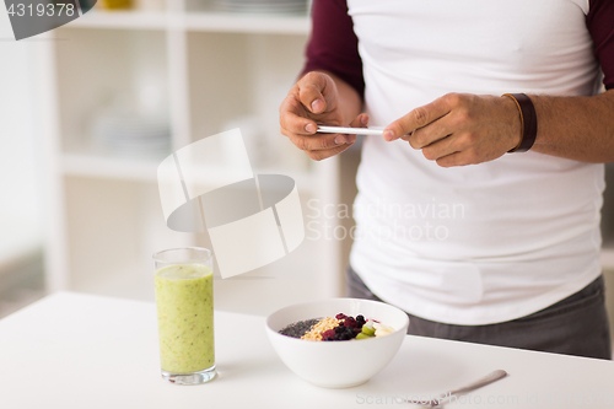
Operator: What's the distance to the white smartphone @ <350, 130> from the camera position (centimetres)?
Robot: Roughly 119 centimetres from the viewpoint.
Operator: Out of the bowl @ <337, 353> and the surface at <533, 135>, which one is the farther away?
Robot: The surface at <533, 135> lies farther out.
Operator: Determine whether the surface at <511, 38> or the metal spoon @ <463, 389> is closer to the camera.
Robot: The metal spoon @ <463, 389>, by the look of it.
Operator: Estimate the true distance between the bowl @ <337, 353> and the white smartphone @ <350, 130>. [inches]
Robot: My estimate is 11 inches.
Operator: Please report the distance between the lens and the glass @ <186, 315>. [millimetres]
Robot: Roughly 1116 millimetres.
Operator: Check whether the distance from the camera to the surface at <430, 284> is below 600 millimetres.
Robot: no
